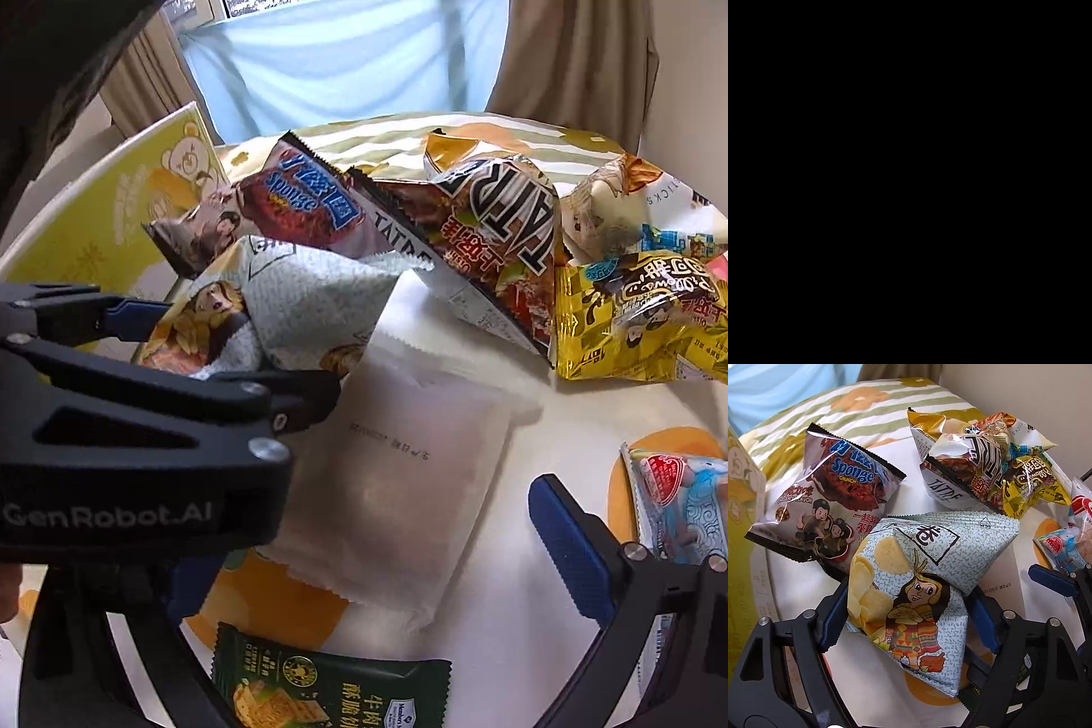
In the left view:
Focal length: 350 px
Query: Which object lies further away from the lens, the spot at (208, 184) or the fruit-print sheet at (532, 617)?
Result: spot at (208, 184)
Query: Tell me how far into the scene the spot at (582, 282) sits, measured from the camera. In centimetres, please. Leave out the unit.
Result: 16.4
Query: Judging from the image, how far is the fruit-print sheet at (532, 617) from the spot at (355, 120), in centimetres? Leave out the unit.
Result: 127.2
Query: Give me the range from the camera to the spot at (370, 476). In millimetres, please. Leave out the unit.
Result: 111
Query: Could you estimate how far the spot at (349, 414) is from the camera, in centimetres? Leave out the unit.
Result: 12.0
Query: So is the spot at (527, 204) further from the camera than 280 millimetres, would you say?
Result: no
